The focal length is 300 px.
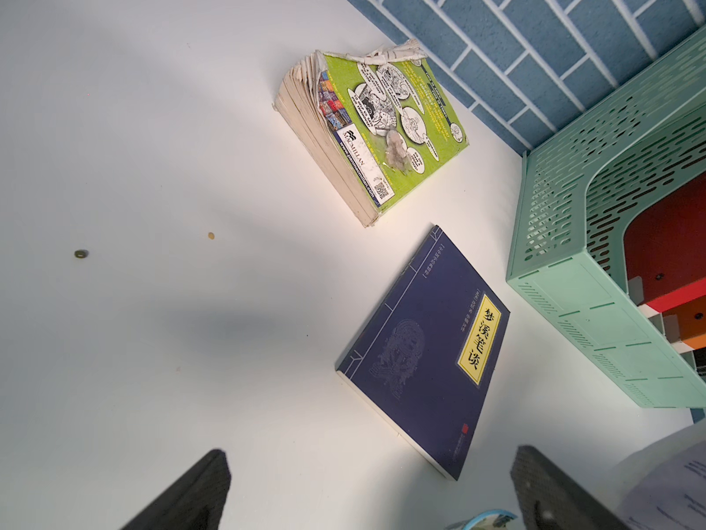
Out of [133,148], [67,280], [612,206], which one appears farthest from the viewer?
[612,206]

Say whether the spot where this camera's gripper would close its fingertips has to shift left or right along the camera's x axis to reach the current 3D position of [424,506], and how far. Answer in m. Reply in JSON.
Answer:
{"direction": "right", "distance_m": 0.049}

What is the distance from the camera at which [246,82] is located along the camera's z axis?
0.27 m

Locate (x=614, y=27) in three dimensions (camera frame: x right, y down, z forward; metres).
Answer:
(0.310, -0.262, 0.349)

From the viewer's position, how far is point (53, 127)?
0.626 feet

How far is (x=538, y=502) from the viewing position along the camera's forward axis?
0.247 feet

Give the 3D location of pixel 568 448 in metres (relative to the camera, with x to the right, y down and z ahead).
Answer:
(0.246, 0.194, 0.310)

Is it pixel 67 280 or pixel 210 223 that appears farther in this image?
pixel 210 223

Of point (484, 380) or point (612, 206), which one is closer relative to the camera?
point (484, 380)

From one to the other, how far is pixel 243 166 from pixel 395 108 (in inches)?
6.22

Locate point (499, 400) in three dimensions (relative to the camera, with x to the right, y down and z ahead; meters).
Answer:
(0.148, 0.129, 0.283)

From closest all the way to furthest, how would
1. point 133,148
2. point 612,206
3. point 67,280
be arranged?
point 67,280, point 133,148, point 612,206

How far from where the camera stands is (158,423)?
0.534 feet

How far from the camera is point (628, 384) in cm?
38.8

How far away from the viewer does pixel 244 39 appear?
284 millimetres

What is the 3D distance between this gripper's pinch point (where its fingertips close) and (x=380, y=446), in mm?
142

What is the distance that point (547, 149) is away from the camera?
44.0 centimetres

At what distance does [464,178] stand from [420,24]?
0.20 meters

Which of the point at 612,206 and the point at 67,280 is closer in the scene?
the point at 67,280

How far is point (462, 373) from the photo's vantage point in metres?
0.27

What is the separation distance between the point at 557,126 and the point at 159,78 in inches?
20.06

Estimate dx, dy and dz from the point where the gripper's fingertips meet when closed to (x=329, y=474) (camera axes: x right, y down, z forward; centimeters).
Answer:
(-2.1, 7.4, 10.0)

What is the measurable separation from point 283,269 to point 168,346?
0.275 feet

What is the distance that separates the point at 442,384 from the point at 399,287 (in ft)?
0.29

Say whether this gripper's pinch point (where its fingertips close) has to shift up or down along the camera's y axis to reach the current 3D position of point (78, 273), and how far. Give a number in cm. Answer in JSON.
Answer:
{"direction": "up", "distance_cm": 5.2}

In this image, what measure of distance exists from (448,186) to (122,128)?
30.6 centimetres

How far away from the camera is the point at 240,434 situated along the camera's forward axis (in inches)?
6.98
